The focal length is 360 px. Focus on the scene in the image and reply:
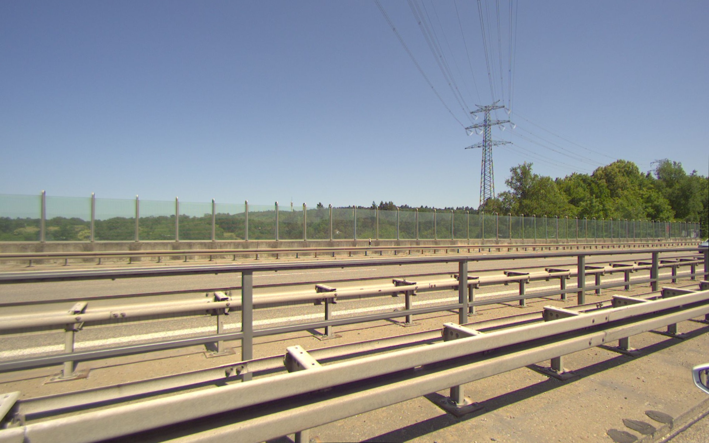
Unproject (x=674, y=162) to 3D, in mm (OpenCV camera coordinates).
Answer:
(55604, -10416, 63791)

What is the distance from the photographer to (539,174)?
71.1 m

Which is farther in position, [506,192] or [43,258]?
[506,192]

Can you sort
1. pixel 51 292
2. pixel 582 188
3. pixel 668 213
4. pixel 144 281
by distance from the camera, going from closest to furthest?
1. pixel 51 292
2. pixel 144 281
3. pixel 668 213
4. pixel 582 188

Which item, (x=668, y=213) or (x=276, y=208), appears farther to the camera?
(x=668, y=213)

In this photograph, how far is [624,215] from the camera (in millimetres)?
57639

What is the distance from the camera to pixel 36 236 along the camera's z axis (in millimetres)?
17935

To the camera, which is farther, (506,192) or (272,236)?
(506,192)

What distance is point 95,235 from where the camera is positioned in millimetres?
19263

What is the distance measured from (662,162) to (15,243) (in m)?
86.5

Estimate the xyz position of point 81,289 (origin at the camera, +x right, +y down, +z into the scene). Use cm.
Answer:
(-704, 162, 927)

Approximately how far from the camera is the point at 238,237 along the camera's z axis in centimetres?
2299

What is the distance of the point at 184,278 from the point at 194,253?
10786 millimetres

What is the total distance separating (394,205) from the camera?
29.7 meters

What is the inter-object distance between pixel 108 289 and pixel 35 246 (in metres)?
12.4

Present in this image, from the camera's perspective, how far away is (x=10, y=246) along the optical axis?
17.4m

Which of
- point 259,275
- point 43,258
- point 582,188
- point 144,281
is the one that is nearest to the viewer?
point 144,281

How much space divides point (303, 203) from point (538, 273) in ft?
64.3

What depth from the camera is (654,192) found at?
61024mm

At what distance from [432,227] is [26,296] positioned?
2702 cm

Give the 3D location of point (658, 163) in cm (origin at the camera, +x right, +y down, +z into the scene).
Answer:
(5430, -1050, 6549)

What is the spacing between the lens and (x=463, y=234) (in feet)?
110

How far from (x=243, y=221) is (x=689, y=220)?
241 ft
